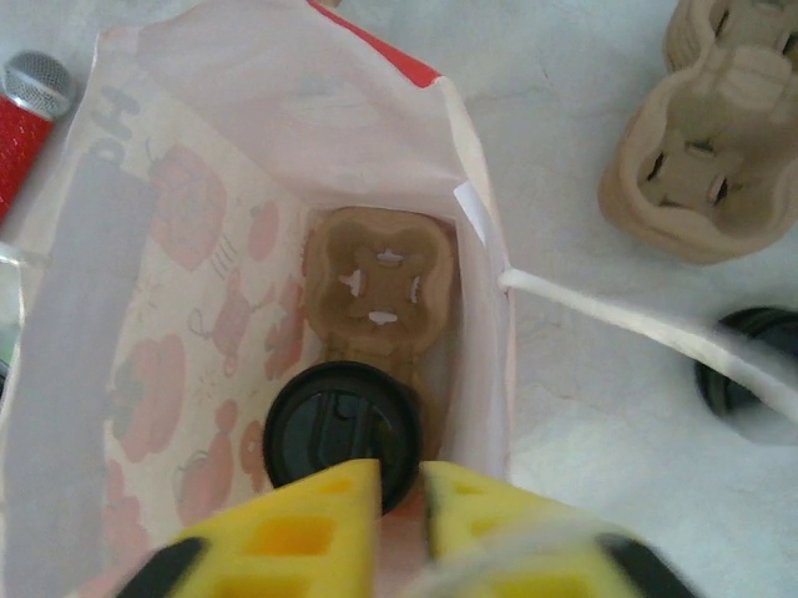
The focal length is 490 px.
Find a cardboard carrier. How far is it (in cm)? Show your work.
Location: (380, 279)
Edge pixels: (313, 330), (443, 334)
Span in the image = √((443 − 313)² + (334 − 330)²) = 130 px
Physical span ≈ 9.4 cm
Depth = focal length × physical span / span in the image = 490 × 9.4 / 130 = 35.4 cm
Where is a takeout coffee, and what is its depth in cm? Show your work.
Location: (337, 424)
Edge pixels: (268, 414), (421, 448)
Span in the image = √((421 − 268)² + (448 − 414)²) = 157 px
Physical span ≈ 8.7 cm
Depth = focal length × physical span / span in the image = 490 × 8.7 / 157 = 27.2 cm
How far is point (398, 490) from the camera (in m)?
0.258
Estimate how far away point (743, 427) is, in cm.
32.2
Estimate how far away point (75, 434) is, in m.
0.174
